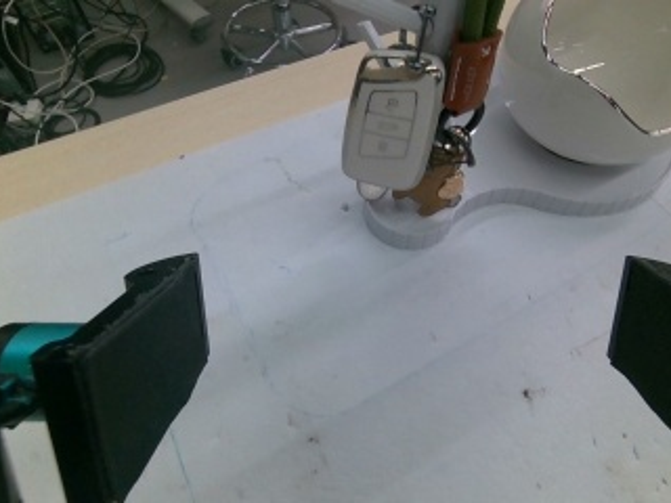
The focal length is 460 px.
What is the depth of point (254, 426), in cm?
22.8
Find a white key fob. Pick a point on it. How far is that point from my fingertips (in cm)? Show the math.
Where the fingertips would meet: pixel (401, 281), depth ~ 11.4 cm
White key fob: pixel (397, 89), depth ~ 18.9 cm
Forward = object depth - fingertip depth = 18.9 - 11.4 = 7.5 cm
Right of the fingertips ~ 0.5 cm
Down from the fingertips ~ -7.5 cm
Straight-line distance = sqrt(forward**2 + right**2 + down**2) = sqrt(7.5**2 + 0.5**2 + (-7.5)**2) = 10.6 cm
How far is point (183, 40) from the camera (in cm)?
141.3
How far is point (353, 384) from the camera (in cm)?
24.1
